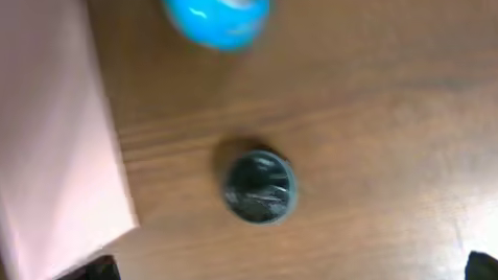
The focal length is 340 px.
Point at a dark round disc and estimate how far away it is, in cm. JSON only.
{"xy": [260, 185], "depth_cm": 23.0}
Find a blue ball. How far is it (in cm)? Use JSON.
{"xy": [216, 2], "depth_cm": 18.6}
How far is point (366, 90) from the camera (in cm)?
23.6
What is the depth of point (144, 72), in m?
0.255
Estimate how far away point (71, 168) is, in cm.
21.9
